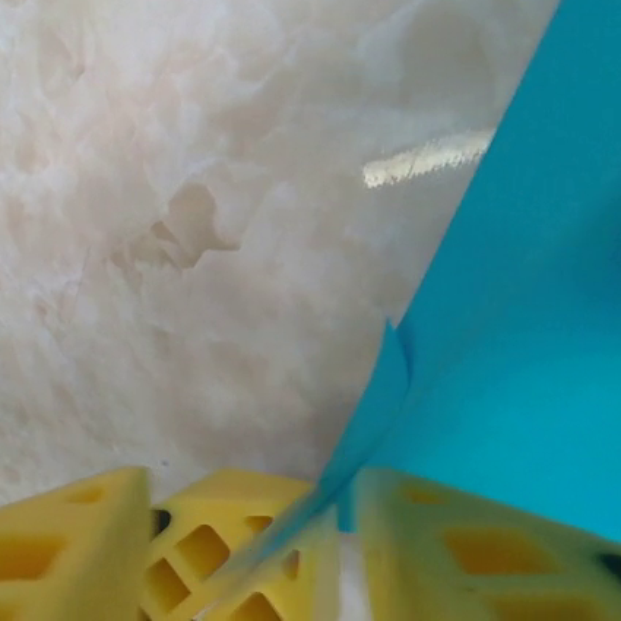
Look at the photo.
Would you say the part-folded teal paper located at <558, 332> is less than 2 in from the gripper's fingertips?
No
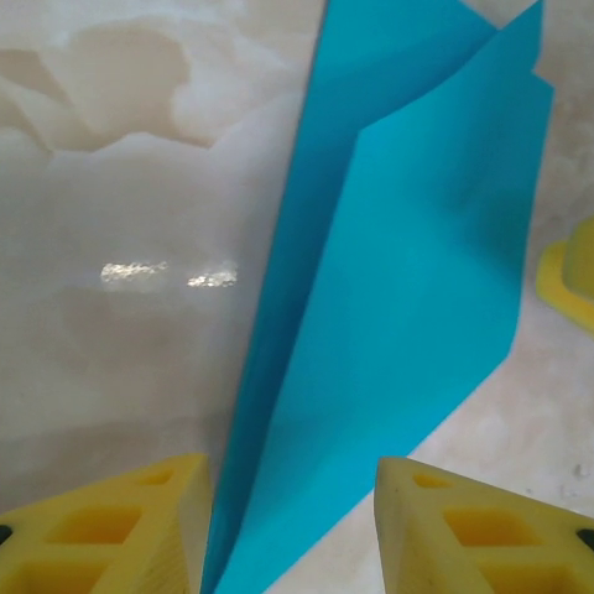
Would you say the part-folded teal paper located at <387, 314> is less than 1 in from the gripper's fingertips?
No
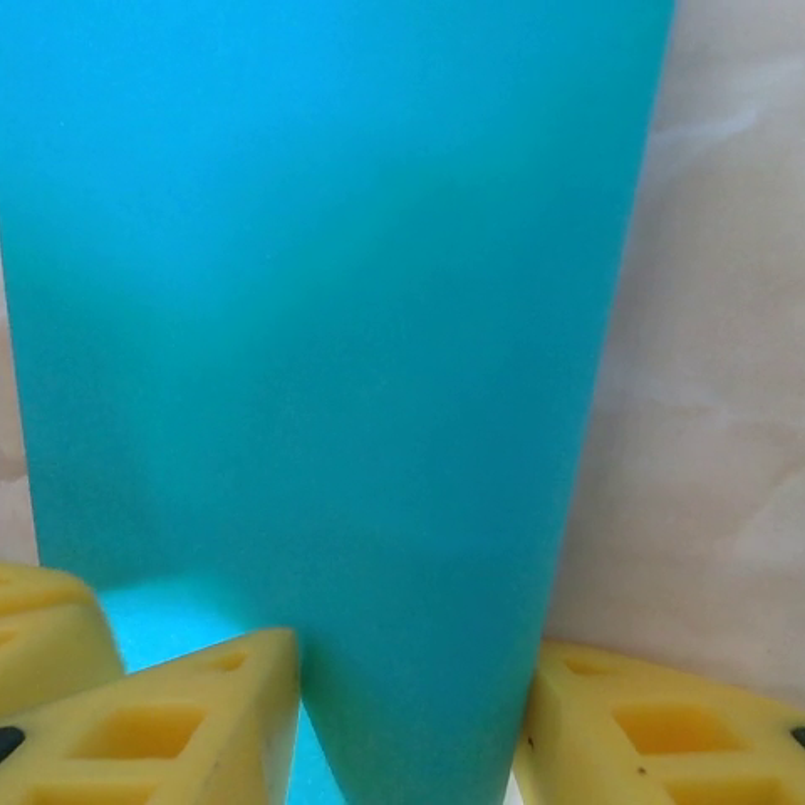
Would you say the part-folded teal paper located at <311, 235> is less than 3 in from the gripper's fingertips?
Yes
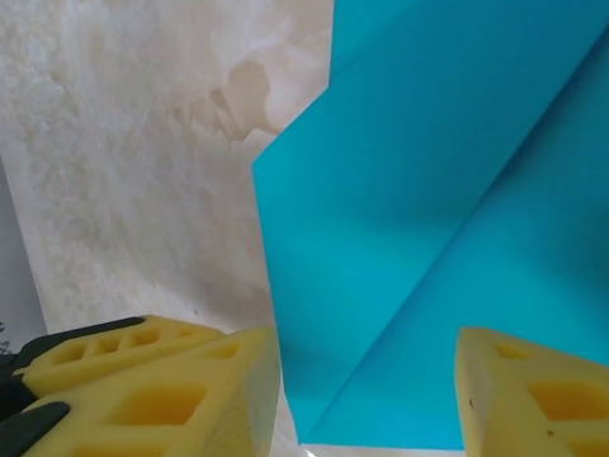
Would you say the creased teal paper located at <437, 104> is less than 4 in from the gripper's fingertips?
Yes
